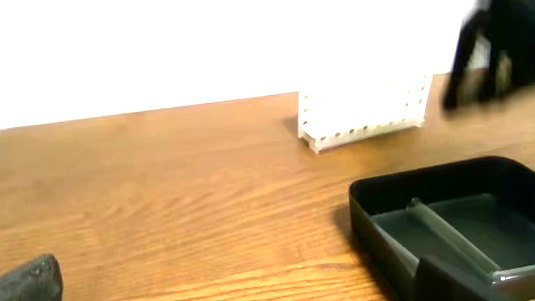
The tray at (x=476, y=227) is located 0.343 meters from the end effector's fingertips.
